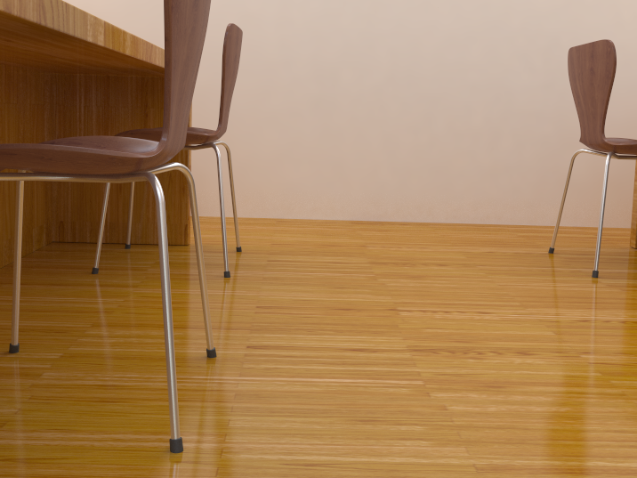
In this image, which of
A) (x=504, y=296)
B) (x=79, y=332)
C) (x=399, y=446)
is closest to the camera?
(x=399, y=446)

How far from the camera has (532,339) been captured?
164cm

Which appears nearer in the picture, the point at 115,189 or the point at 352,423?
the point at 352,423

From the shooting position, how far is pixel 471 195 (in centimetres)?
340

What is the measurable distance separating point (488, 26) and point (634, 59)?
640 mm

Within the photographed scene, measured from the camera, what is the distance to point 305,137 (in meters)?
3.35

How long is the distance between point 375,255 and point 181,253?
2.05 ft

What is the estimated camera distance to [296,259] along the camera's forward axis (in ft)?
8.04

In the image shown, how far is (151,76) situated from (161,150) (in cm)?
155

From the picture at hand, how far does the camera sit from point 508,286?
2.15 meters

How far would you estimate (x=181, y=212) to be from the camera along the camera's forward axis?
8.59ft

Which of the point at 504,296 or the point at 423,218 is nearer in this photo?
the point at 504,296

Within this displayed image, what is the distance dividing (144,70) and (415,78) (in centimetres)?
143

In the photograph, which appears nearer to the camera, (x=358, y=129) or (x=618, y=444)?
(x=618, y=444)

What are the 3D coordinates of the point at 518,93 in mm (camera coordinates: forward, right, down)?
(3338, 851, -618)

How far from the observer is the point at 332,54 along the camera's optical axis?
10.8ft

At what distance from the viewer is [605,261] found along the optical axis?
2590 mm

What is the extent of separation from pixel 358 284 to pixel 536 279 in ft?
1.74

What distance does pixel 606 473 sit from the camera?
1026 millimetres

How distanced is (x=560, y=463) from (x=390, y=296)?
95 cm

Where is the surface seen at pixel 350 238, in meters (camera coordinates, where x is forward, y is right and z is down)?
(2.91, 0.12, 0.00)

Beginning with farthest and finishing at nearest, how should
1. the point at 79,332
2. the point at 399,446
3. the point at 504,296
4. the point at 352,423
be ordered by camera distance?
the point at 504,296, the point at 79,332, the point at 352,423, the point at 399,446

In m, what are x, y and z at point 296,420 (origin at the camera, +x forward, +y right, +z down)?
(1.17, -0.03, 0.26)
